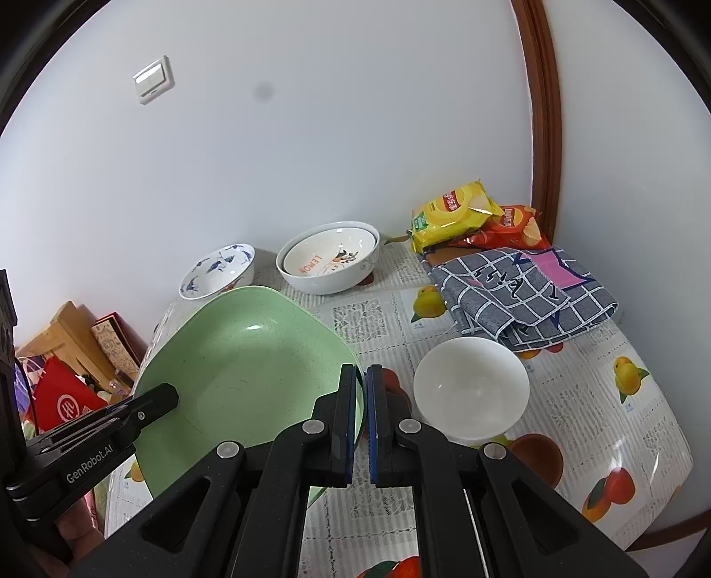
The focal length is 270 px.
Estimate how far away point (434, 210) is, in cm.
49.8
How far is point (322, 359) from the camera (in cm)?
15.3
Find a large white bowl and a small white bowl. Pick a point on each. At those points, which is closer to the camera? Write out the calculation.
Large white bowl: pixel (341, 279), depth ≈ 44.4 cm
Small white bowl: pixel (334, 249), depth ≈ 56.9 cm
Depths: 44.4 < 56.9
Closer: large white bowl
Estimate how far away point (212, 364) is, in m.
0.159
